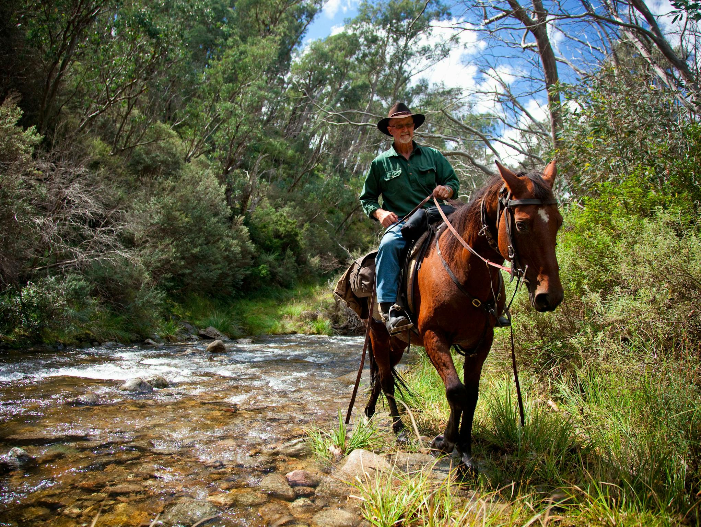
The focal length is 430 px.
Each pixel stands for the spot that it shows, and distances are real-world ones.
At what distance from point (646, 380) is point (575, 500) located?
4.79 feet

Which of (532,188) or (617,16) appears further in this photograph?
(617,16)

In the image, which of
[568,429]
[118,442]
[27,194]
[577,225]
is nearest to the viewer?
[568,429]

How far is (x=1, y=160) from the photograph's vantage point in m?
9.90

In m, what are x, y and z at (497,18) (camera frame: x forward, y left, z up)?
(8.69, -3.00, 5.00)

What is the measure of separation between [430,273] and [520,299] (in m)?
2.65

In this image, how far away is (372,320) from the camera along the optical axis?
4.50 m

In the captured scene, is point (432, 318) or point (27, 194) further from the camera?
point (27, 194)

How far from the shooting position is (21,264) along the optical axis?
9641mm

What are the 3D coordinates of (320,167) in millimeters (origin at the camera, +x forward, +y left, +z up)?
(33969, 2402, 7603)

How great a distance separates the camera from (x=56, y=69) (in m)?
14.9

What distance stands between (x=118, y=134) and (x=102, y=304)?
8.66 m

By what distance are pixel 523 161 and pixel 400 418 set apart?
399 inches

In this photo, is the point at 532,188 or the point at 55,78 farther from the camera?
the point at 55,78

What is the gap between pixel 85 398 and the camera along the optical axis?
5.66 meters

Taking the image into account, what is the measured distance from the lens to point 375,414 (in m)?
4.86

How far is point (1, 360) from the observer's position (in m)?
7.68

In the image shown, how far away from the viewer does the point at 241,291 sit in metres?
20.3

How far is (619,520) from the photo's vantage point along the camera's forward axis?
2.25 metres

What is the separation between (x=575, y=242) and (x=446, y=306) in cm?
320

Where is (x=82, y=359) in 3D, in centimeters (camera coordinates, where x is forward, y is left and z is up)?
(866, 543, -194)

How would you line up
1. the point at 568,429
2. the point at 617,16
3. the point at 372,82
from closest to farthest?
the point at 568,429 < the point at 617,16 < the point at 372,82

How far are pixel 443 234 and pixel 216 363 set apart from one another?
7.30 metres
